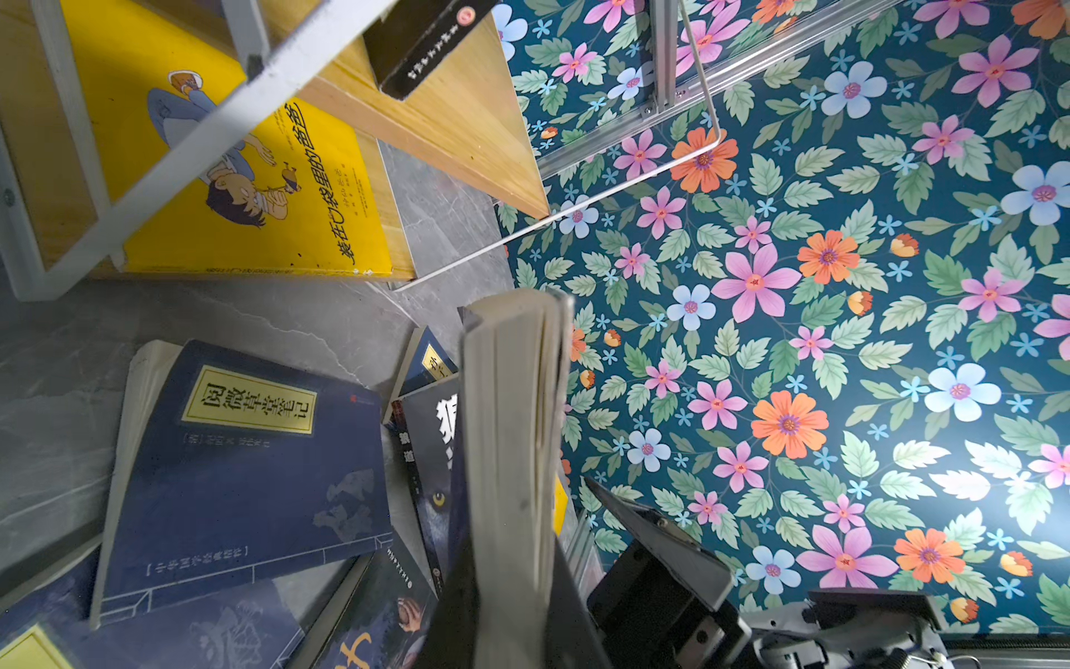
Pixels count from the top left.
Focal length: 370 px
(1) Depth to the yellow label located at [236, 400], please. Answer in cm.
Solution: approximately 23.5 cm
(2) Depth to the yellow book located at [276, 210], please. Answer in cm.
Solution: approximately 27.4 cm
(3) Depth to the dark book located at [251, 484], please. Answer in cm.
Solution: approximately 24.2 cm
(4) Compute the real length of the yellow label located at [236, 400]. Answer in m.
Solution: approximately 0.085 m
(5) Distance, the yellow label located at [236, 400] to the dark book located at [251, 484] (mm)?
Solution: approximately 52 mm
